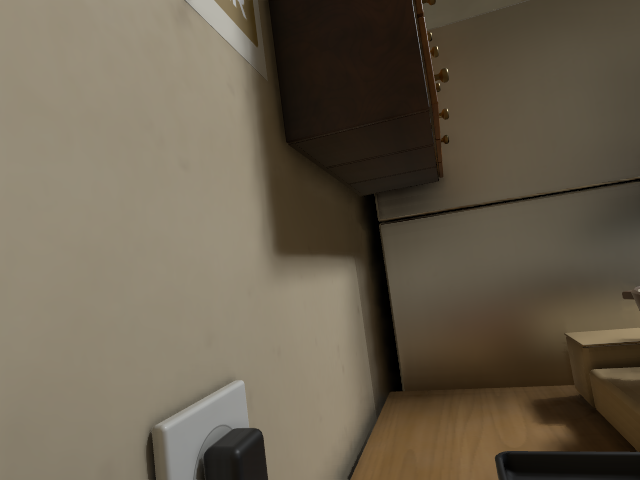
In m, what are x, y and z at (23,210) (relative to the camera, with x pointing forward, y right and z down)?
(0.157, -0.117, -0.012)

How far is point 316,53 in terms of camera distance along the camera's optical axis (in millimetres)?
444

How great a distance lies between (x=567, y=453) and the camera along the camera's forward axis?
0.918 feet

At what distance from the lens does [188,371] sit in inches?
9.29

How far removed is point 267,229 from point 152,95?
160 millimetres

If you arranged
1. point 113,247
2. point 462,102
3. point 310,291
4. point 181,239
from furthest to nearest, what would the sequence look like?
point 462,102 → point 310,291 → point 181,239 → point 113,247

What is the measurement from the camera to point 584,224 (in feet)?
2.29

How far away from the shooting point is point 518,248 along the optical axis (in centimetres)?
72.9

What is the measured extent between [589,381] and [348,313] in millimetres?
332

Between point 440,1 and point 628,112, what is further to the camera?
point 440,1

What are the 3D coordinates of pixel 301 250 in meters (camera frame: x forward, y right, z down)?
(0.449, -0.021, 0.012)

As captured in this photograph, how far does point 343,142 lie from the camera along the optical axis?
47.4cm

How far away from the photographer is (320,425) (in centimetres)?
42.3

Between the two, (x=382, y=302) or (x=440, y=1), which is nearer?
(x=382, y=302)

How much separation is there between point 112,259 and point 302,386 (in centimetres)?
25.4

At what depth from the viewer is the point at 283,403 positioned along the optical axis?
13.71 inches

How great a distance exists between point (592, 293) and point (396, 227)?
1.171ft

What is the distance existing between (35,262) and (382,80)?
1.189 feet

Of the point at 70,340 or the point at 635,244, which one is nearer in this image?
the point at 70,340

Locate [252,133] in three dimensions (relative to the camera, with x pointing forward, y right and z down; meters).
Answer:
(0.372, -0.063, -0.100)

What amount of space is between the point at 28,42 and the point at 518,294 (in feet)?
2.50

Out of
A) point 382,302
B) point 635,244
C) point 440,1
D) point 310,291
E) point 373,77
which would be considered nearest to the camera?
point 373,77

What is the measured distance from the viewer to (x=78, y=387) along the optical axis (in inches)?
6.62
